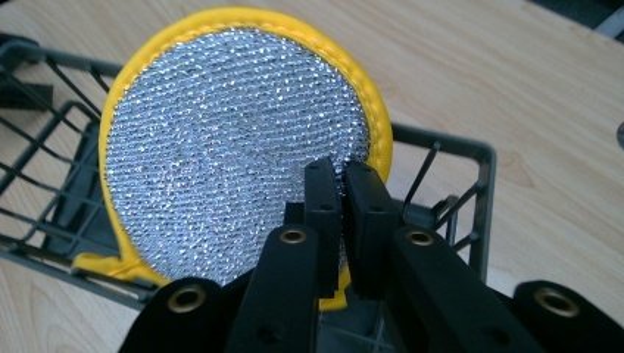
(1) Would you say the point at (x=498, y=262) or the rack at (x=442, y=147) is farther from the camera?
Solution: The point at (x=498, y=262)
(2) Can you tell me whether the point at (x=281, y=162) or the point at (x=514, y=50) is closer to the camera?
Solution: The point at (x=281, y=162)
(3) What's the depth of the point at (x=284, y=259) in this frame? Round it.
Solution: Roughly 7 centimeters
